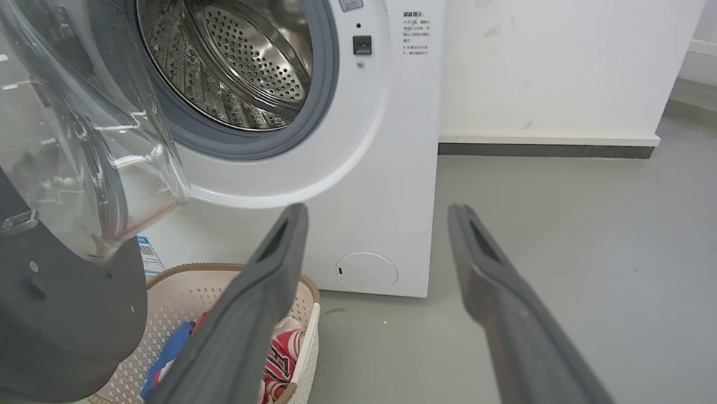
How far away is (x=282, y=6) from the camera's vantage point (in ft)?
2.518

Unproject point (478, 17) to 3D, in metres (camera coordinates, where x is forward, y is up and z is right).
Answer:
(0.888, 0.470, 0.304)

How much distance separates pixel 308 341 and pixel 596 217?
0.771 m

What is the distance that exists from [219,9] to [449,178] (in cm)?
71.9

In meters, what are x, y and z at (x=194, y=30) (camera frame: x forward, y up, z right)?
(0.825, 0.395, -0.380)

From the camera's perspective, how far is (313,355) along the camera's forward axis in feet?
1.645

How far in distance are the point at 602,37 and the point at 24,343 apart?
115.5 centimetres

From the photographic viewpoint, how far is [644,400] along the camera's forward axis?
0.521 meters

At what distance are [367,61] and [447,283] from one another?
48.2 cm

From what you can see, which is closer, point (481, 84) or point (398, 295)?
point (398, 295)

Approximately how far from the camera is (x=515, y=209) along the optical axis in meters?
0.902

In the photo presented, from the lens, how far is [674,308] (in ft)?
2.090

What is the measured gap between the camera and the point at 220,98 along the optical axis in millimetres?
829

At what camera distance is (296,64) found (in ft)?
2.692

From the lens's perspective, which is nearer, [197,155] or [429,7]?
[429,7]

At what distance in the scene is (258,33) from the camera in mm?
806

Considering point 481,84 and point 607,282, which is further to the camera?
point 481,84

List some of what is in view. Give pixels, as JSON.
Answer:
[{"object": "pale perforated basket", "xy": [301, 342]}]
